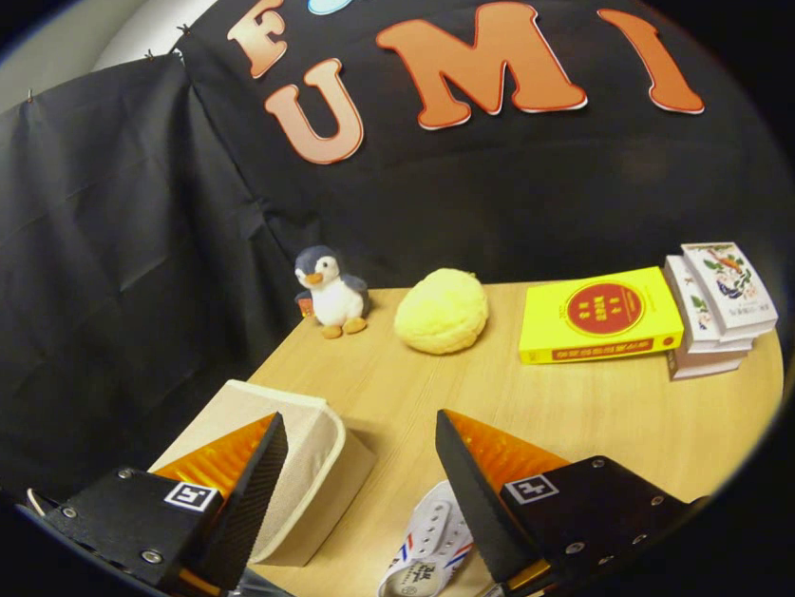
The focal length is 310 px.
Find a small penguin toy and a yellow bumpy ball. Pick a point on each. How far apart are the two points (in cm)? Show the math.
Small penguin toy: pixel (335, 293), depth: about 68.0 cm
Yellow bumpy ball: pixel (442, 317), depth: about 49.6 cm
Gap in the image plane: about 19.1 cm
Depth gap = 68.0 - 49.6 = 18.4 cm
Distance = sqrt(gap in the image plane^2 + depth gap^2) = sqrt(19.1^2 + 18.4^2) = 26.5 cm
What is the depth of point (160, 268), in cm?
83.9
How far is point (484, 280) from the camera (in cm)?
75.8
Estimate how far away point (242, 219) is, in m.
1.00
